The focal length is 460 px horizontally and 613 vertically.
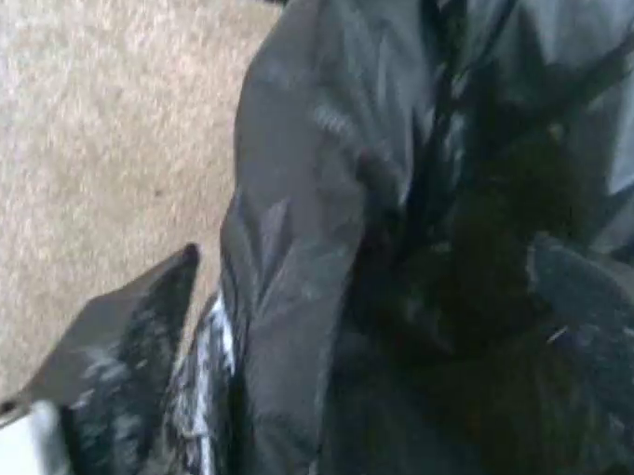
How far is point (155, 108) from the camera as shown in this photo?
414mm

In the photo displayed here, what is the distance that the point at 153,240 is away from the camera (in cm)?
37.9

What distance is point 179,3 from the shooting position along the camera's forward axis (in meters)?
0.453

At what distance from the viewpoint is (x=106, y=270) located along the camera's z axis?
36.1cm

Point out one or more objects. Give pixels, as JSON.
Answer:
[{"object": "film", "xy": [303, 186]}]

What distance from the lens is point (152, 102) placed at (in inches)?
16.30

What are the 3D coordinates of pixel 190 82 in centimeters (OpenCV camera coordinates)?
(-12.0, -11.1, 43.2)

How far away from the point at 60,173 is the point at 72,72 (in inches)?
3.00

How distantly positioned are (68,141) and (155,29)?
0.119m

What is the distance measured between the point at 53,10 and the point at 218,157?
0.180 metres

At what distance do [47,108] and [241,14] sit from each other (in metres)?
0.196

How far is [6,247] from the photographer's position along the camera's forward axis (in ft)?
1.127

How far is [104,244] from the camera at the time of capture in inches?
14.39

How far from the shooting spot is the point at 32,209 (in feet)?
1.170

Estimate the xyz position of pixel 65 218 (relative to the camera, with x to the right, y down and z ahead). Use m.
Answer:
(-0.199, -0.011, 0.362)
